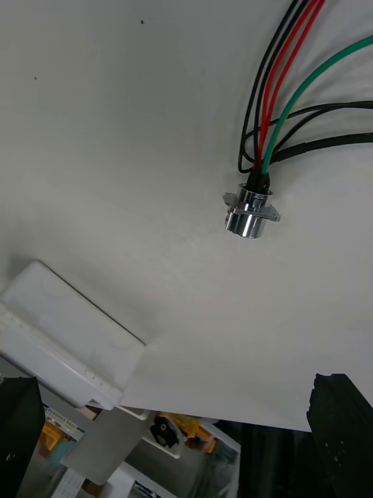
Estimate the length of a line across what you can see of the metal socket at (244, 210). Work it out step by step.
Real span ≈ 3.0 cm
Edge pixels: (226, 212), (274, 209)
Span in the image = sqrt((274 - 226)^2 + (212 - 209)^2) = 48 px
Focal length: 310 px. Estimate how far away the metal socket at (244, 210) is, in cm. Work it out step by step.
Depth = focal length * real span / span in the image = 310 * 3.0 / 48 = 19.4 cm
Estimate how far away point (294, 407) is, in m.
0.389
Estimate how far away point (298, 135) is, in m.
0.173
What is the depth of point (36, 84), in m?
0.240
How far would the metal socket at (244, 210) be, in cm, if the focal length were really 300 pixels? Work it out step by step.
Depth = focal length * real span / span in the image = 300 * 3.0 / 48 = 18.8 cm
